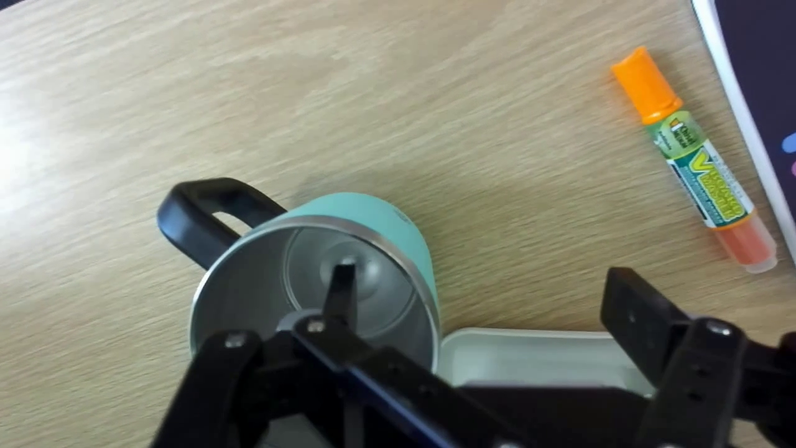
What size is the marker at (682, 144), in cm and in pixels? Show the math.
Physical span ≈ 13.6 cm
Edge pixels: (625, 58), (766, 270)
Apparent span = √((766 − 625)² + (270 − 58)²) = 255 px
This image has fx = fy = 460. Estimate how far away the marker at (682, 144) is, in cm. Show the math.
Distance from the camera = focal length × physical span ÷ apparent span = 460 × 13.6 ÷ 255 = 24.5 cm
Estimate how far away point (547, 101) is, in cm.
24.7
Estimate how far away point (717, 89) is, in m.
0.243
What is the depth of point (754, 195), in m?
0.250
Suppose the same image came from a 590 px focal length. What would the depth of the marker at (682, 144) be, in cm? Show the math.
Distance from the camera = focal length × physical span ÷ apparent span = 590 × 13.6 ÷ 255 = 31.5 cm
